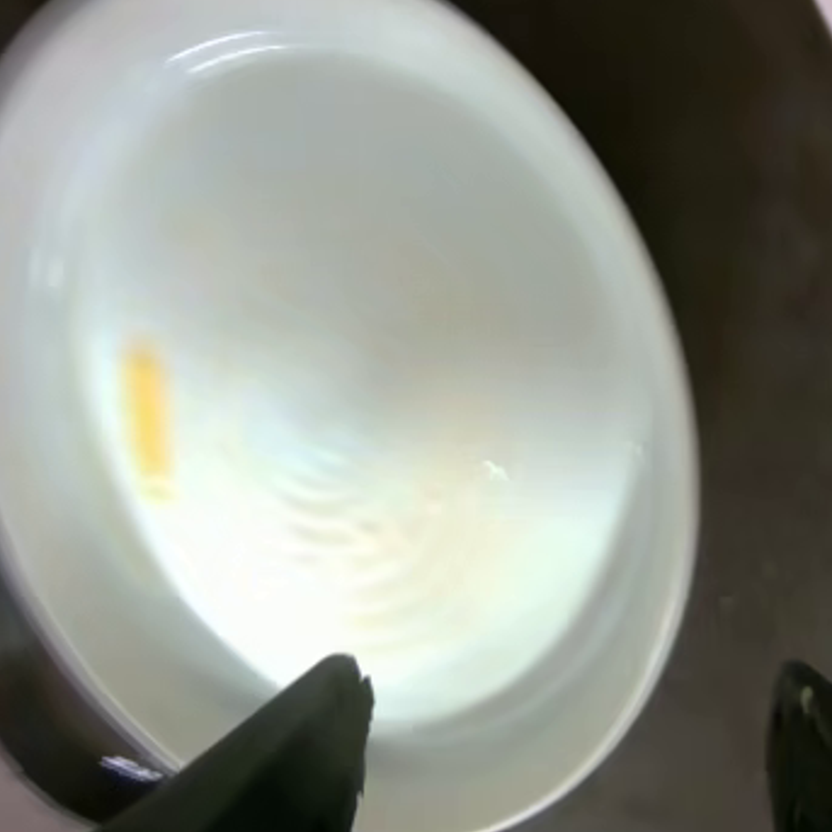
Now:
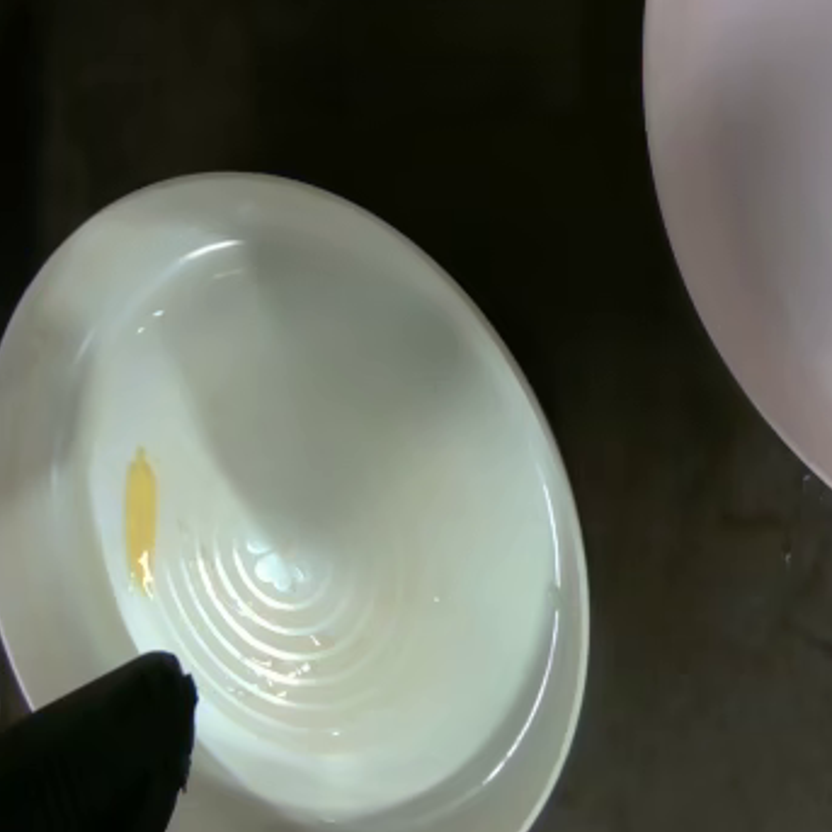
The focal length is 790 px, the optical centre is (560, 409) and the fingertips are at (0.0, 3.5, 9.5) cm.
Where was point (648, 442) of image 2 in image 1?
[750, 234]
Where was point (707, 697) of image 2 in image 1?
out of view
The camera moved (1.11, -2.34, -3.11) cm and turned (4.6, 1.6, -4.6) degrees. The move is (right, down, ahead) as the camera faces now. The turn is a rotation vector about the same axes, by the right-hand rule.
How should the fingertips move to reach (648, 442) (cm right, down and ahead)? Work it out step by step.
Match in image 1: (750, 234)
Lens distortion: small
With the camera's turn undone = (750, 234) rotated by (-4.6, -1.6, 4.6) degrees = (735, 315)
Parallax in y = 315 − 442 = -127 px
Pixels from centre = 315 − 409 = -94 px
Depth = (focal length × move down − pixels from centre × move ahead) / parallax = (790 × (-2.34) − (-94) × (-3.11)) / (-127) = (-1848.6 − 292.34) / (-127) = -2140.94 / (-127) = 16.9 cm
Right of the camera = (x − centre x) × depth / focal length = (648 − 560) × 16.9 / 790 = 1.9 cm
Down from the camera = (y − centre y) × depth / focal length = (442 − 409) × 16.9 / 790 = 0.7 cm
From the fingertips = (right, down, depth) − fingertips = (1.9, 0.7, 16.9) − (0.0, 3.5, 9.5) = (1.9, -2.8, 7.4) cm
Would closing now pinch that exact spot? no
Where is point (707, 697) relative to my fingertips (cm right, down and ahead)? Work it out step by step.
Match in image 1: out of view, so can't triangulate
Estimated depth ≈ 17.3 cm
Right of the camera = (x − centre x) × depth / focal length = (707 − 560) × 17.3 / 790 = 3.2 cm
Down from the camera = (y − centre y) × depth / focal length = (697 − 409) × 17.3 / 790 = 6.3 cm
From the fingertips = (right, down, depth) − fingertips = (3.2, 6.3, 17.3) − (0.0, 3.5, 9.5) = (3.2, 2.8, 7.8) cm
Would closing now pinch that exact spot? no
